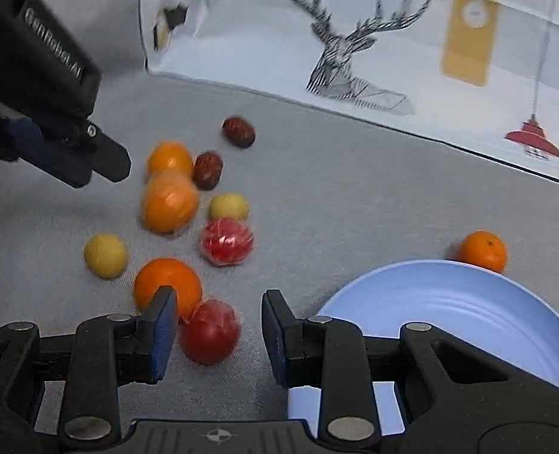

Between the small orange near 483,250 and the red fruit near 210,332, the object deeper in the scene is the small orange.
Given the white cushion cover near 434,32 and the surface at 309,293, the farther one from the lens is the white cushion cover near 434,32.
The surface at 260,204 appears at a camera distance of 0.332 m.
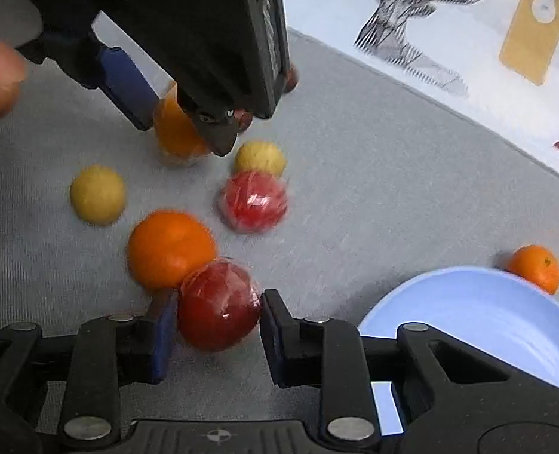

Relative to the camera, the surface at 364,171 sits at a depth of 0.283 m.
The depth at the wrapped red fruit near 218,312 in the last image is 0.133 m.
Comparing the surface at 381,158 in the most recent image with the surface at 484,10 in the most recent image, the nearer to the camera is the surface at 381,158 in the most recent image.
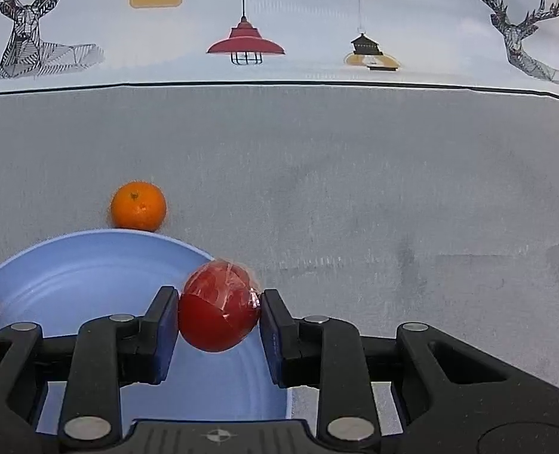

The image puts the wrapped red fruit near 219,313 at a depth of 0.133 m.
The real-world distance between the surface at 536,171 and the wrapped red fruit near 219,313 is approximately 0.375 m.
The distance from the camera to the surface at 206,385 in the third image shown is 0.236 m.
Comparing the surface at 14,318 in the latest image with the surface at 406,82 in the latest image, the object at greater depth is the surface at 406,82 in the latest image.
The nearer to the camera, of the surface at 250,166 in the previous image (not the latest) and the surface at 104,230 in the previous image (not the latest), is the surface at 104,230 in the previous image (not the latest).
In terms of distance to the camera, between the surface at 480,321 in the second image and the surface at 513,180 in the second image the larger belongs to the surface at 513,180 in the second image.
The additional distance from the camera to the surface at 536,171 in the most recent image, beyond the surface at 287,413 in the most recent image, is 0.178 m.
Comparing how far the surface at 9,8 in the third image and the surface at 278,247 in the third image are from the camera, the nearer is the surface at 278,247 in the third image.
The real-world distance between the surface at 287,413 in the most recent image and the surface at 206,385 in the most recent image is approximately 0.054 m.
